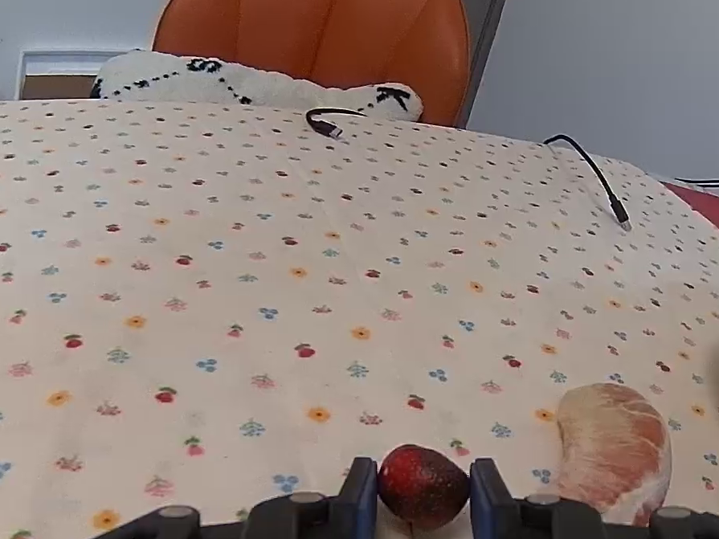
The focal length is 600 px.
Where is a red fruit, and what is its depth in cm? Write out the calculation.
Position in the image: (422, 496)
Opposite edges: (381, 464), (451, 522)
Span in pixels = √((451 - 381)² + (522 - 464)²) = 91 px
Actual span ≈ 2.4 cm
Depth = focal length × actual span / span in pixels = 600 × 2.4 / 91 = 15.8 cm
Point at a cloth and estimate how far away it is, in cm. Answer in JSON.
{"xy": [113, 293], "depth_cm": 21.9}
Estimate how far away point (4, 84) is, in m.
1.223
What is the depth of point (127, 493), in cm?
15.0
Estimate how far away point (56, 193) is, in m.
0.269
